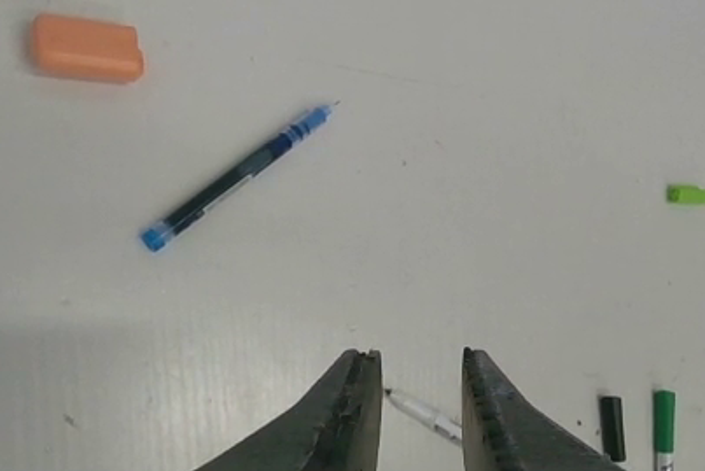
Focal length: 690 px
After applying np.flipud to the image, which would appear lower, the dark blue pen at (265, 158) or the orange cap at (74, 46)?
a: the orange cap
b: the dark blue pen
a

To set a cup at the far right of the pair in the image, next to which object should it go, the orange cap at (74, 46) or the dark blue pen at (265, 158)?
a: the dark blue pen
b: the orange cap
a

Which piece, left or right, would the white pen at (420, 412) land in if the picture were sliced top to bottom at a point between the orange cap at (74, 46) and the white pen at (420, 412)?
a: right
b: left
a

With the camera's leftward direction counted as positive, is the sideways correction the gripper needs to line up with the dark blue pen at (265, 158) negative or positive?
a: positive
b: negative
a

